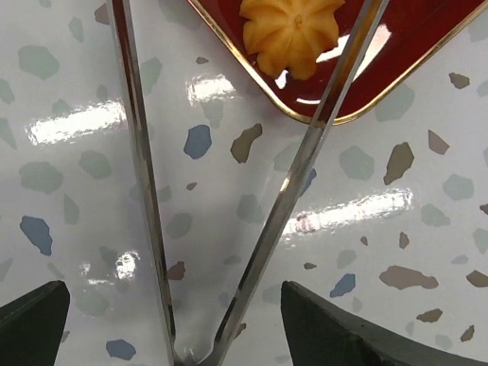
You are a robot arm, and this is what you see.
To centre the red tray at (417, 26) in the shot, which way should the camera pan, left or right? Right
Where, left or right, would the red tray at (417, 26) be in a top-bottom flipped copy of the picture? Right
